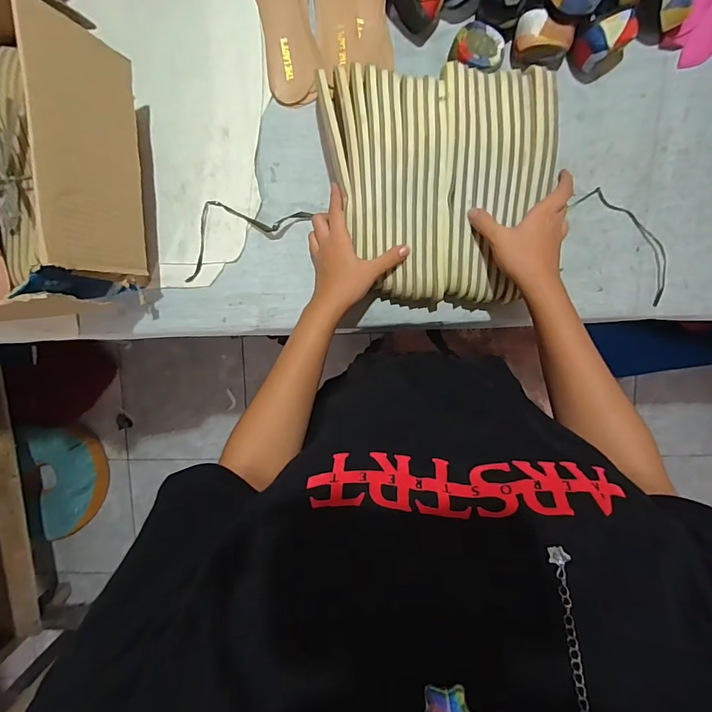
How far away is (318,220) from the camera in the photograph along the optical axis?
1.629 feet

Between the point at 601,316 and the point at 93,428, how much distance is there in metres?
1.398

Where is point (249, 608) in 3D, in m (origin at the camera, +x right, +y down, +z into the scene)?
(-0.045, 0.107, 0.172)

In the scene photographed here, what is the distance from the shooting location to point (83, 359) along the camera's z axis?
1242 mm

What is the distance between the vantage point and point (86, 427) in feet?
4.252

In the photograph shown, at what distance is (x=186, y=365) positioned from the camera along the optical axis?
133.4cm

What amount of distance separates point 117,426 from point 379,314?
3.807 feet

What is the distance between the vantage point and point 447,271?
49.0 cm

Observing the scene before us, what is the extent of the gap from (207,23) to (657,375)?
4.556ft

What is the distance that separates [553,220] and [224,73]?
427 millimetres

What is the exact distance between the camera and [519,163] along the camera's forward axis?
0.451 meters

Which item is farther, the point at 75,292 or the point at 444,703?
the point at 75,292

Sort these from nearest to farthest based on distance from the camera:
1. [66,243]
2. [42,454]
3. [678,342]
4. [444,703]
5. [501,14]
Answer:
1. [444,703]
2. [66,243]
3. [501,14]
4. [678,342]
5. [42,454]

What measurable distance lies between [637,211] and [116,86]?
23.70 inches

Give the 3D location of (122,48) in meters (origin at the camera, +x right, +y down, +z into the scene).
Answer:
(-0.283, -0.372, 0.528)

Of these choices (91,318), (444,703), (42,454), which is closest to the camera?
(444,703)

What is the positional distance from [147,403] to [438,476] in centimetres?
133.7

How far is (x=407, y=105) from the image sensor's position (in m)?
0.454

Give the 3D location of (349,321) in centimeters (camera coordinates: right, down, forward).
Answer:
(-0.8, -4.4, 54.5)

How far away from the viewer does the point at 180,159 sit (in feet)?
1.766

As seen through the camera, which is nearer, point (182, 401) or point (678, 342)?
point (678, 342)

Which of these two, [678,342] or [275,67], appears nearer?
[275,67]

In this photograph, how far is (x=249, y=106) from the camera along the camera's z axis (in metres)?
0.532
